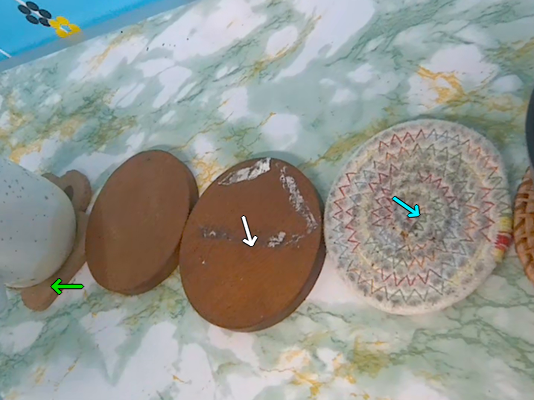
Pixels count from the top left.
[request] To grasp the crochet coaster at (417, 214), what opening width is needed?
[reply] 9.9 centimeters
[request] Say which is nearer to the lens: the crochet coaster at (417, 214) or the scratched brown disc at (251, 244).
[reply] the crochet coaster
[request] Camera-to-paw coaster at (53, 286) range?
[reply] 41.9 centimeters
